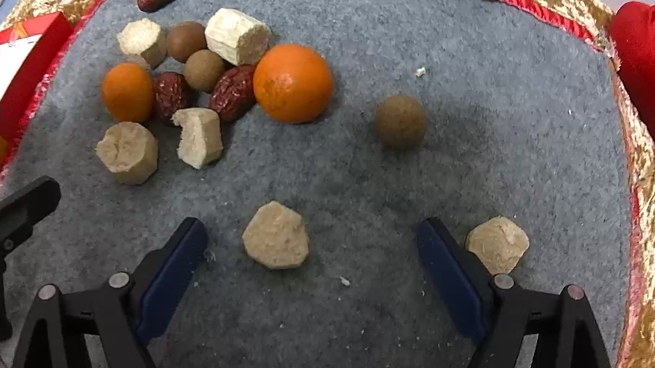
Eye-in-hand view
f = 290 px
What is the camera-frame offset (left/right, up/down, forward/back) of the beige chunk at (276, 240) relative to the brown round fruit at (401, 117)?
1.7 in to the left; 1.6 in down; 0.5 in back.
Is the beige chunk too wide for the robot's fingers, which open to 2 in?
No.
